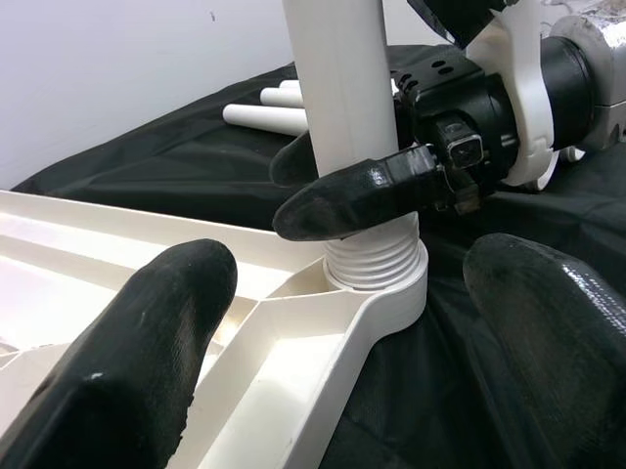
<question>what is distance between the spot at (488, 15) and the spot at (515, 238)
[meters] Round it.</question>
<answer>0.08</answer>
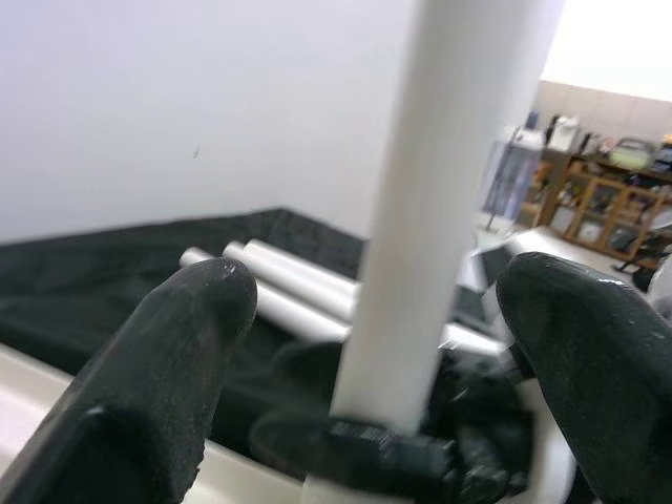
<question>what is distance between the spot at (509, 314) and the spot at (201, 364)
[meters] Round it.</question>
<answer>0.07</answer>
